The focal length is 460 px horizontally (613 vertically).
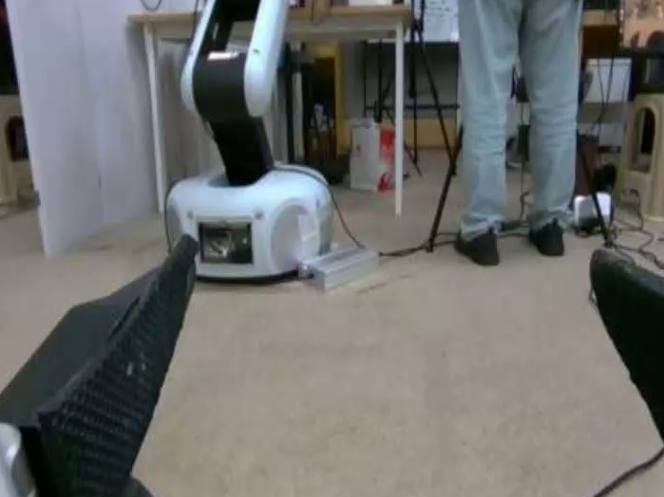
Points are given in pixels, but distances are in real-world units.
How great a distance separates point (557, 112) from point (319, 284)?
0.819m

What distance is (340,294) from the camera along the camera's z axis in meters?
1.251

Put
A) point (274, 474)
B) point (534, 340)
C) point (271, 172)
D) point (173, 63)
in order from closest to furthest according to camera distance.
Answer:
point (274, 474), point (534, 340), point (271, 172), point (173, 63)

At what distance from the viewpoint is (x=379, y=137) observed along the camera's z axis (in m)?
2.207

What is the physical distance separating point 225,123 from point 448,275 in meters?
0.703

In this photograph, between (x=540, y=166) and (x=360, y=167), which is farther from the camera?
(x=360, y=167)

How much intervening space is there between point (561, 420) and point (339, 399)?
1.268 feet

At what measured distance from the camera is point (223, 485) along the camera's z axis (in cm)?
67.0

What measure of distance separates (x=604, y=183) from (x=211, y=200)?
6.348 ft

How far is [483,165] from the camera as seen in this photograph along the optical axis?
135.5cm

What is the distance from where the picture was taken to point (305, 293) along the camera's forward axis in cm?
126.2

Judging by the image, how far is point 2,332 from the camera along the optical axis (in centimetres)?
116.3

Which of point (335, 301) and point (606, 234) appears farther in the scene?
point (606, 234)

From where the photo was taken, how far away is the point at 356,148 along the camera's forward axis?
2.280 m

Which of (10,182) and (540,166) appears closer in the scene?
(540,166)

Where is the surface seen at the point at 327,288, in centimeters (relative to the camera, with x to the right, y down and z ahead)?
(-1.0, 8.5, 127.2)

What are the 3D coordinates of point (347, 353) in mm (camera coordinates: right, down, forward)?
(34, 170, 981)

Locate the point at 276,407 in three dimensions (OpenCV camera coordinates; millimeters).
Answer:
(-98, 216, 828)

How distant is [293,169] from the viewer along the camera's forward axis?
146.2cm

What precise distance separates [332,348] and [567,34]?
3.228ft

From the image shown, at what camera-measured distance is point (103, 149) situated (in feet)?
6.131

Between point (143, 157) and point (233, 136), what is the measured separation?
0.932 metres

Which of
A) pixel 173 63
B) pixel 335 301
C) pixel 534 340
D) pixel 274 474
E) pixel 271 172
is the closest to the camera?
pixel 274 474
